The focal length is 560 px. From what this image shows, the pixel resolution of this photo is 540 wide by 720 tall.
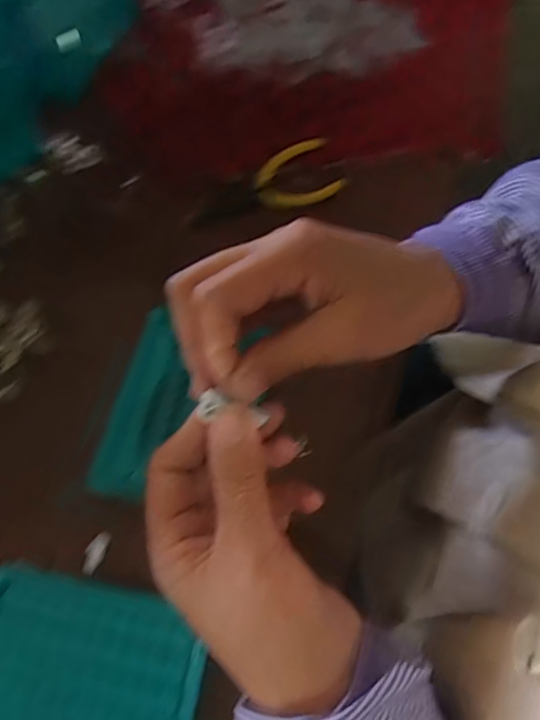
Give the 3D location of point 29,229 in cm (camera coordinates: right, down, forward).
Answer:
(-18.1, -9.8, 42.0)

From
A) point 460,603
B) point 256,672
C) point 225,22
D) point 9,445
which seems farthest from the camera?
point 225,22

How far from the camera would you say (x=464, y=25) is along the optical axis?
52.5cm

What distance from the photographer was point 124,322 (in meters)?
0.407

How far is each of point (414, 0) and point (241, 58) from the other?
17.5 cm

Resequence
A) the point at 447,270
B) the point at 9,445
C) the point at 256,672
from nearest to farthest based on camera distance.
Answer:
the point at 256,672, the point at 447,270, the point at 9,445

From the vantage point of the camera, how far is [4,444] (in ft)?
1.239

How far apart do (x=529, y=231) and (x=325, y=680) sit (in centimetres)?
22.4

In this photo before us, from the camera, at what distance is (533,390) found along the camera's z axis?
29.4 cm

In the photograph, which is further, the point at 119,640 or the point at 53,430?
the point at 53,430

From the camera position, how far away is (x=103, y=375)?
0.404 meters

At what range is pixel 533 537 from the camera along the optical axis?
0.266 meters

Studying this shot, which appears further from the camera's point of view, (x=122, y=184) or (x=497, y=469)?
(x=122, y=184)

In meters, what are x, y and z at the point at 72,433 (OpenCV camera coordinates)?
(-0.139, 0.052, 0.392)

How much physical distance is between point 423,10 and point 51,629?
58.4cm

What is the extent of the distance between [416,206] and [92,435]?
0.314 meters

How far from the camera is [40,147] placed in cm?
46.0

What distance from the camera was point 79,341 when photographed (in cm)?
40.0

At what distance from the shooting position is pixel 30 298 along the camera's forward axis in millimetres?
396

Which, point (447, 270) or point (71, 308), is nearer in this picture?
point (447, 270)

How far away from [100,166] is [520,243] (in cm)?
32.8

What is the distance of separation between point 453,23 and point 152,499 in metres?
0.515

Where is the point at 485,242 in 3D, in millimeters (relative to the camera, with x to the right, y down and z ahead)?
(105, -57, 271)
